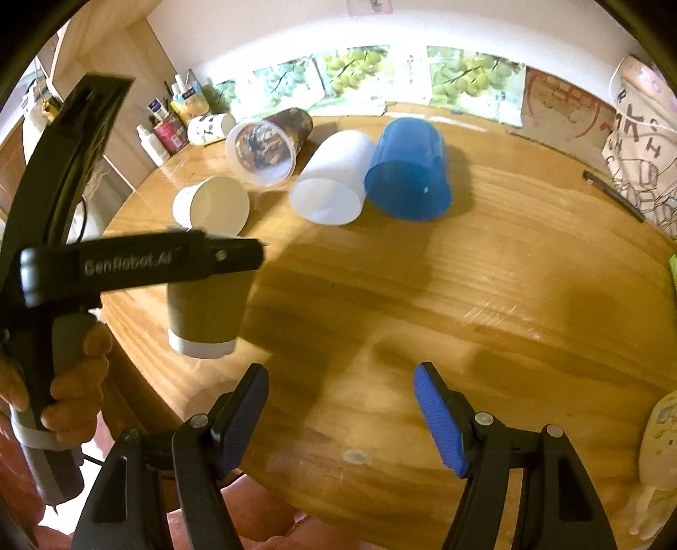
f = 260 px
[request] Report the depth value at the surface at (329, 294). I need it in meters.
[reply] That's 0.204 meters.
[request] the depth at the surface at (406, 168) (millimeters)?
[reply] About 172 millimeters.
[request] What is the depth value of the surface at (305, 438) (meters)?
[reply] I'd estimate 0.159 meters.
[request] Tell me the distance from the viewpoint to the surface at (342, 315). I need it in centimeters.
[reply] It's 19.4 centimeters away.
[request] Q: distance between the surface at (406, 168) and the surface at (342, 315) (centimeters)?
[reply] ~12.1 centimeters
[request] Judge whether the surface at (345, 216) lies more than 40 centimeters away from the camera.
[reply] nope
